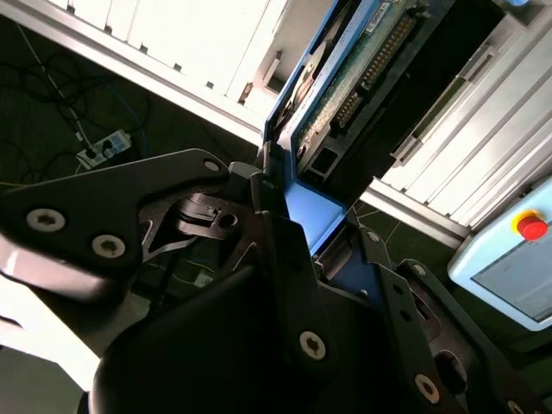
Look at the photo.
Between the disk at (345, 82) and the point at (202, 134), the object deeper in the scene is the point at (202, 134).
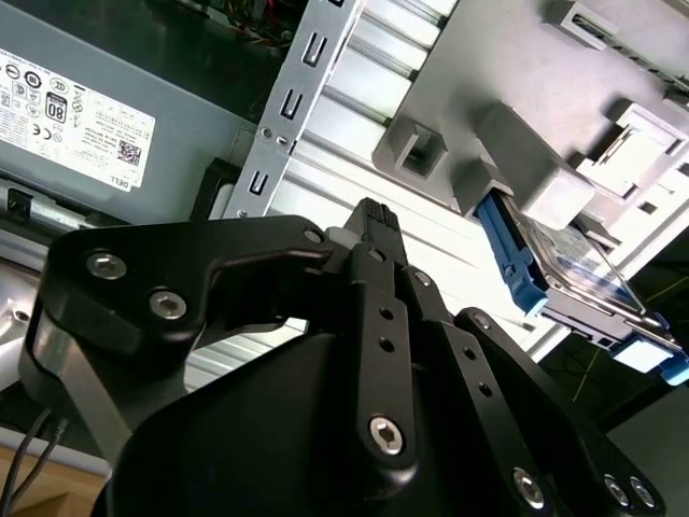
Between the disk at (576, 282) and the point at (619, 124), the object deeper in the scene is the point at (619, 124).
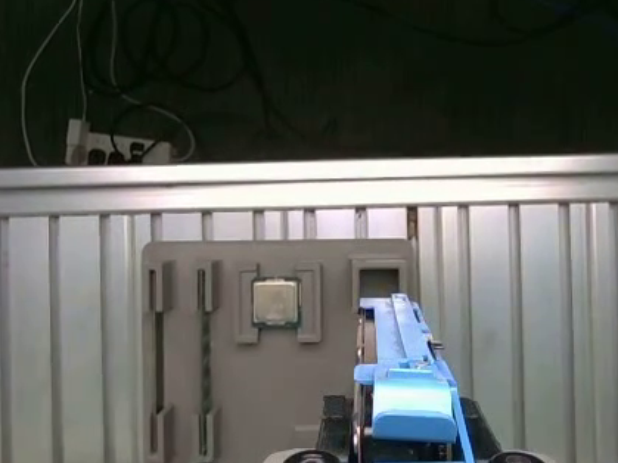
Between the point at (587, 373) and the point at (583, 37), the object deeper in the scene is the point at (583, 37).
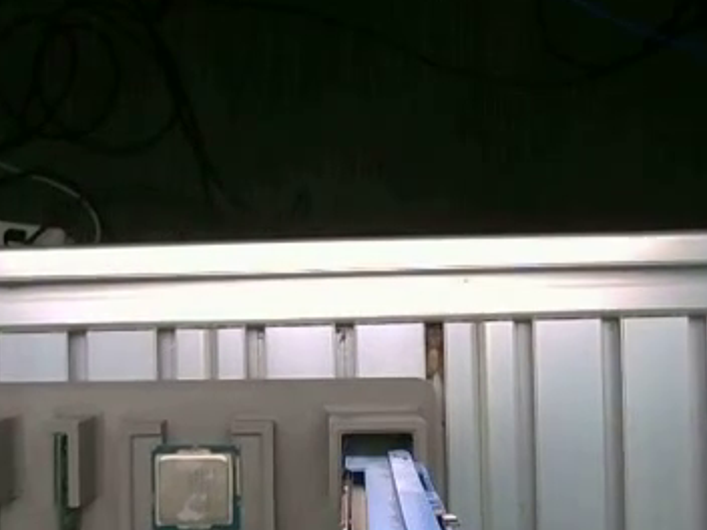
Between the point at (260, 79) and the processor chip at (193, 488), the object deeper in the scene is the point at (260, 79).
